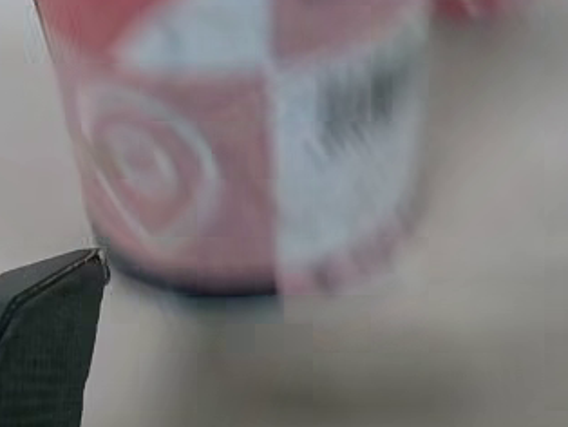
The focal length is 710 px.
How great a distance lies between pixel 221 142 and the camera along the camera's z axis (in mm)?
110

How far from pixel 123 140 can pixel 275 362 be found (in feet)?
0.143

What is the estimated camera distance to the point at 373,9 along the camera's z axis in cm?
10.5

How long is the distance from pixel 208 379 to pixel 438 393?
0.037m

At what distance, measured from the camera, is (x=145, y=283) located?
0.133 meters

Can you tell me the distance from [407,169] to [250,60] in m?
0.045

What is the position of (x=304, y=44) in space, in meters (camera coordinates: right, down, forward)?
(0.003, -0.024, 0.103)

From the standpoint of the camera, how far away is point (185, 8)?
0.319ft

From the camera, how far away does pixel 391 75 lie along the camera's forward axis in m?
0.115

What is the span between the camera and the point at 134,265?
132 mm

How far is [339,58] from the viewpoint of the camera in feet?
0.348

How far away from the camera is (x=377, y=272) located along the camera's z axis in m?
0.133

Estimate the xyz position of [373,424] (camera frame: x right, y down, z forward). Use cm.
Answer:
(1.4, 3.2, 10.9)

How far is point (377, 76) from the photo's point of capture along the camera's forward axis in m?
0.112

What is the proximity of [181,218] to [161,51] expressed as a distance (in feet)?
0.101

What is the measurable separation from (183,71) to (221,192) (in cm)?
2.3

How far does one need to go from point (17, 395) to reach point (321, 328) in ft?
0.197

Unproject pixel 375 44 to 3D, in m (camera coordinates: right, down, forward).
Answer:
(0.014, -0.026, 0.108)
